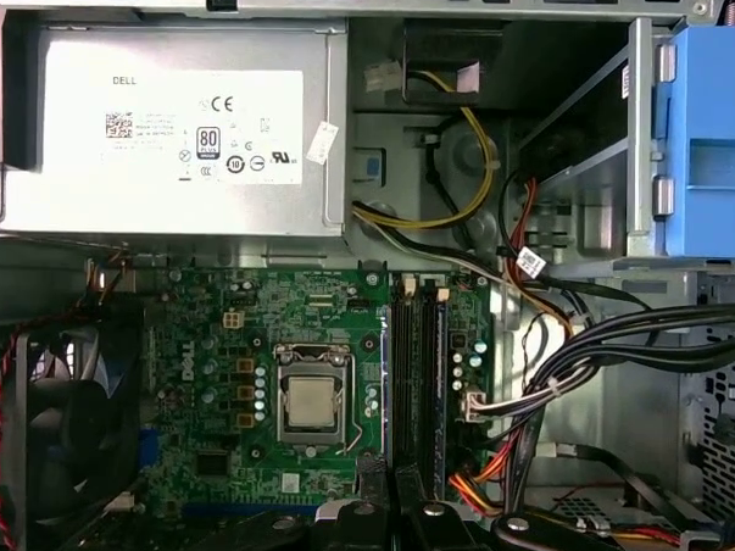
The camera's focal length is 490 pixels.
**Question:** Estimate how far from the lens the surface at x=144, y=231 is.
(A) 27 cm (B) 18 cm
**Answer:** B

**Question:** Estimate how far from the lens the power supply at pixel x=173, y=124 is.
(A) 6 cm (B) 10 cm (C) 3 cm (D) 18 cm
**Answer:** D

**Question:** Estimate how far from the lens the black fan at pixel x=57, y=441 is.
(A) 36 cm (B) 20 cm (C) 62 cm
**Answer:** B

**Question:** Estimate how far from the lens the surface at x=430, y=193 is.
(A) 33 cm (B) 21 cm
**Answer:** A

